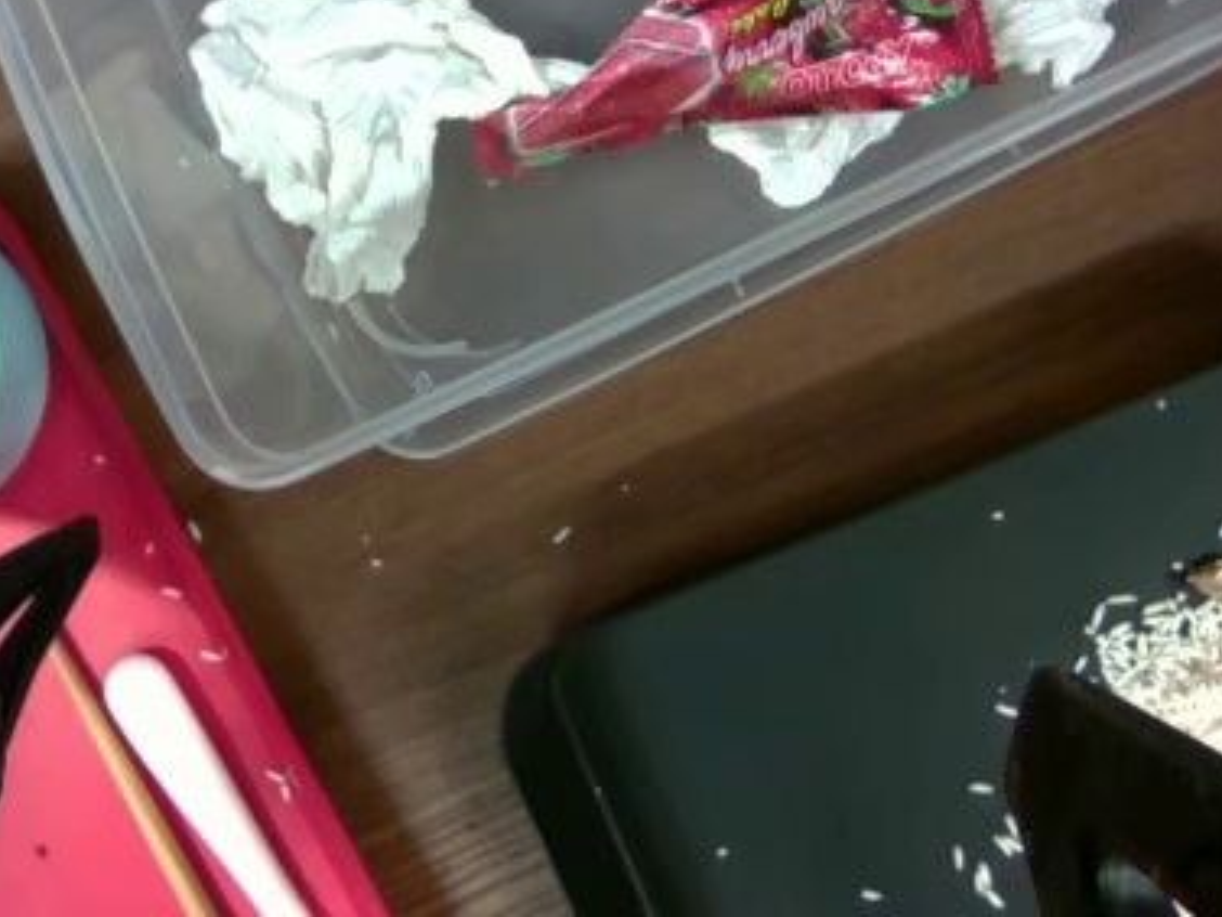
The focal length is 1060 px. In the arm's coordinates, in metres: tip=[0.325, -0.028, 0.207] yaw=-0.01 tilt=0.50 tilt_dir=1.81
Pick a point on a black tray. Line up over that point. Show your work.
Black tray: at (755, 733)
Going straight down, the gripper lands at: (606, 488)
Error right in the image: about 0.042 m
Error up in the image: about -0.069 m
Image right, in the arm's axes = (cos(yaw), sin(yaw)) = (cos(-0.01), sin(-0.01)) = (1.000, -0.010)
Image up, in the arm's axes = (-sin(yaw), cos(yaw)) = (0.010, 1.000)
Move = error right * image right + error up * image up = 0.042 * (1.000, -0.010) + (-0.069) * (0.010, 1.000) = (0.041, -0.069) m
Goal = tip + move = (0.325, -0.028) + (0.041, -0.069) = (0.366, -0.097) m
Length of the move = sqrt(0.041^2 + (-0.069)^2) = 0.080 m
Lined up to begin with (within 0.02 m)? 0.080 >= 0.02, so no
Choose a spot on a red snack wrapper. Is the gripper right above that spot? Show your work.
Red snack wrapper: at (833, 27)
Going straight down, the gripper lands at: (606, 488)
Error right in the image: about 0.060 m
Error up in the image: about 0.123 m
Image right, in the arm's axes = (cos(yaw), sin(yaw)) = (cos(-0.01), sin(-0.01)) = (1.000, -0.010)
Image up, in the arm's axes = (-sin(yaw), cos(yaw)) = (0.010, 1.000)
Move = error right * image right + error up * image up = 0.060 * (1.000, -0.010) + 0.123 * (0.010, 1.000) = (0.061, 0.122) m
Goal = tip + move = (0.325, -0.028) + (0.061, 0.122) = (0.386, 0.094) m
Length of the move = sqrt(0.061^2 + 0.122^2) = 0.136 m
Lined up (within 0.02 m)? 0.136 >= 0.02, so no
